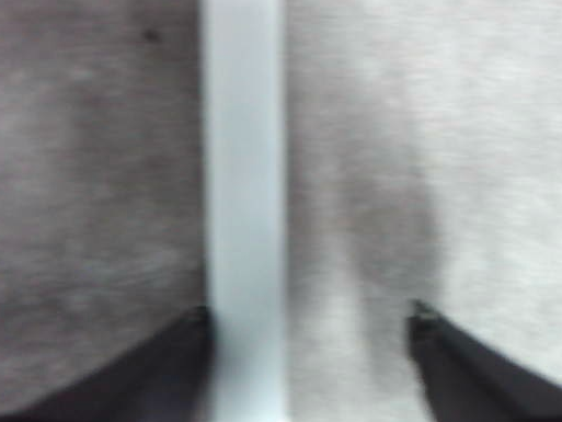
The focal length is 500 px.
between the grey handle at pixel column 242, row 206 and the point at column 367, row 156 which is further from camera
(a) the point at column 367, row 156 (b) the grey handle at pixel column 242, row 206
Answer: a
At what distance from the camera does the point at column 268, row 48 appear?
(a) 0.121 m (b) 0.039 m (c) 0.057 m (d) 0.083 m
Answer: a
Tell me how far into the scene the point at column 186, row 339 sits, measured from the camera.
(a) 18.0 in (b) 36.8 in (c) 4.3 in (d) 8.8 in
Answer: c
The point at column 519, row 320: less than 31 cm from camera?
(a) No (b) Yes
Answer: b
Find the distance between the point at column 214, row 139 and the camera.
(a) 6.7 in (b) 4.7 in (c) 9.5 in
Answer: b
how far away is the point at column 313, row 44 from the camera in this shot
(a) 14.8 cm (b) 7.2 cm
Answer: a
